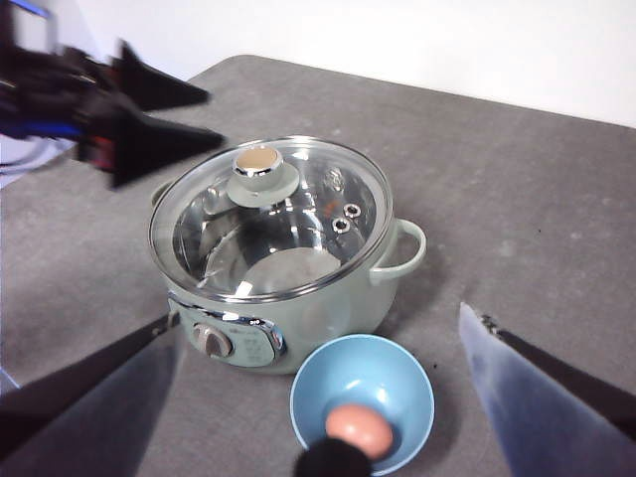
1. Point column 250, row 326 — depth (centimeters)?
37.4
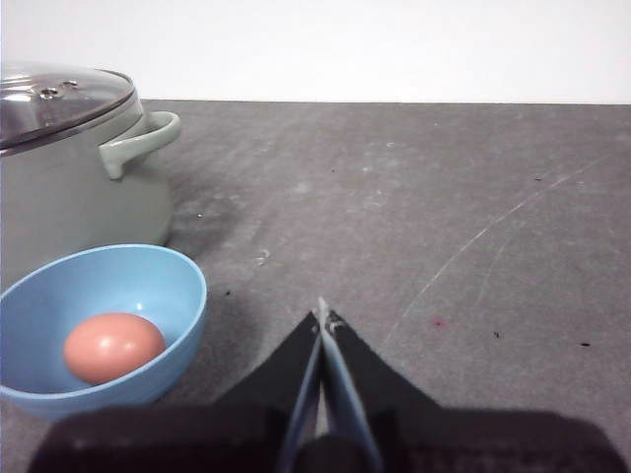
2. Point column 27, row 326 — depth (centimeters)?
26.5
